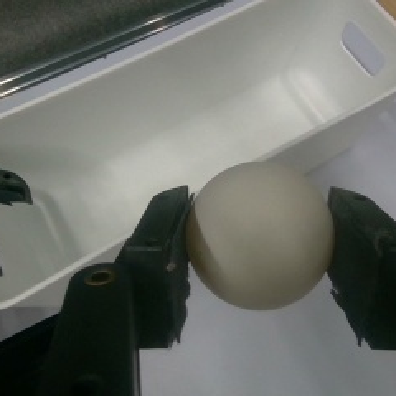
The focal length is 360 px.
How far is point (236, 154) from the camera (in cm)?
29.0
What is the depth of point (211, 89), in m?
0.279
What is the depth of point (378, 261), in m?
0.075
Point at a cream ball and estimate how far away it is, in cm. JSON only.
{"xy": [261, 248], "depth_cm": 8.8}
